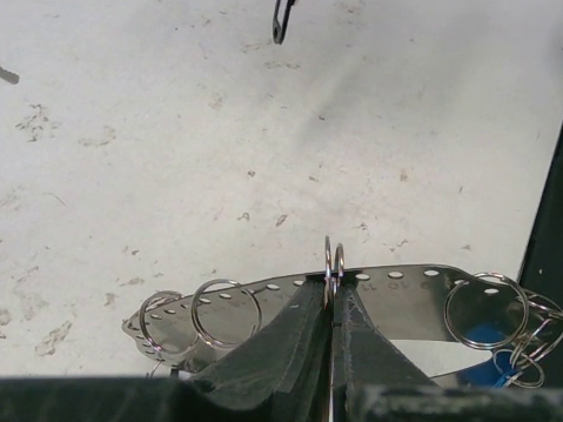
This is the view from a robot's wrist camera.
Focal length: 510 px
greater camera distance (pixel 379,361, pixel 276,238): Pixel 276,238.
distance camera to pixel 80,394: 3.4 centimetres.
distant one of pixel 434,272, pixel 58,138: Pixel 58,138.
pixel 281,102 z distance from camera: 40.7 centimetres.
pixel 33,59 distance from viewpoint: 42.9 centimetres.
